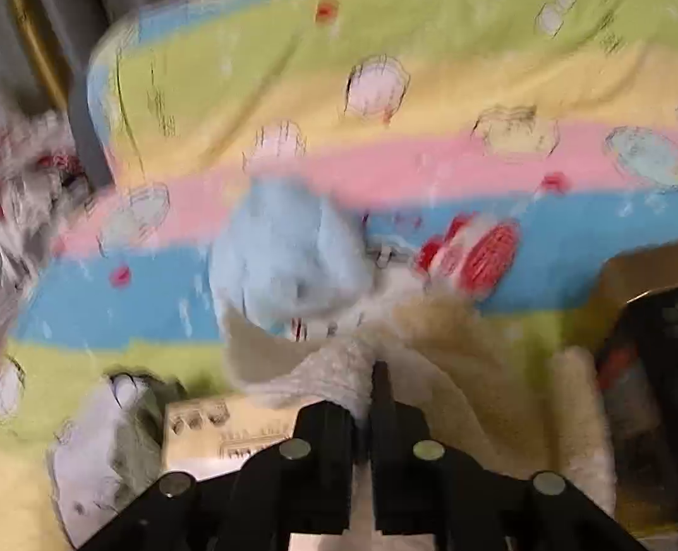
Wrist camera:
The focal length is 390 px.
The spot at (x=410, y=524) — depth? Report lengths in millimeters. Estimated at 67 mm.
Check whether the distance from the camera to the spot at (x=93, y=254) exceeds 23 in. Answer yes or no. No.
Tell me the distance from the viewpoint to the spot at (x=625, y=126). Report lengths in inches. 12.3 in or so.
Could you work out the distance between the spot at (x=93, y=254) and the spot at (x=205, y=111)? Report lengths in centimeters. Roughly 20.9 cm.
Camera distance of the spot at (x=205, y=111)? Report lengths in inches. 16.3 in or so.
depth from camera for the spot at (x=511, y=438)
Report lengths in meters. Looks like 0.152 m.
